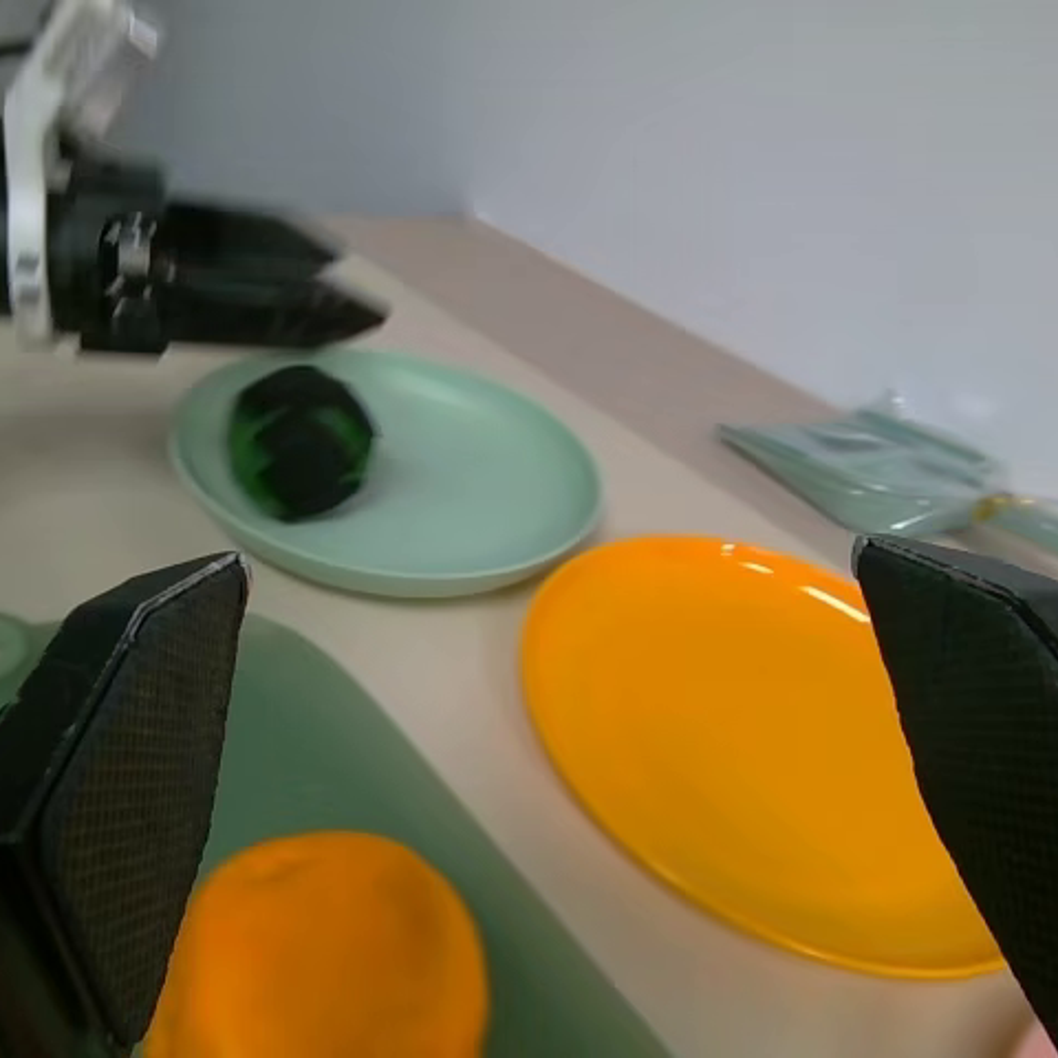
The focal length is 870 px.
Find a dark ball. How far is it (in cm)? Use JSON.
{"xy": [300, 439], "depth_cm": 37.7}
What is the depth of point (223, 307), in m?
0.31
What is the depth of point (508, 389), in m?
0.52
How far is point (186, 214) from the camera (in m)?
0.31
